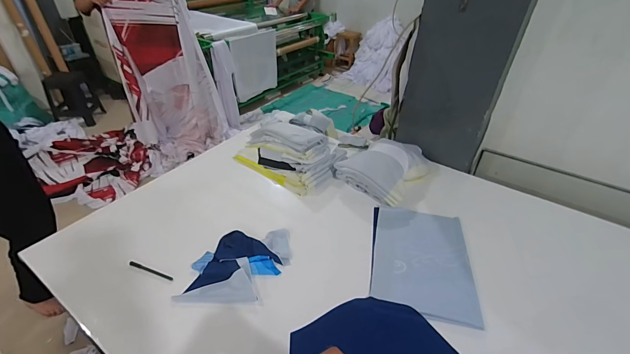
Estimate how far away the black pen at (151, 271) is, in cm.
88.2
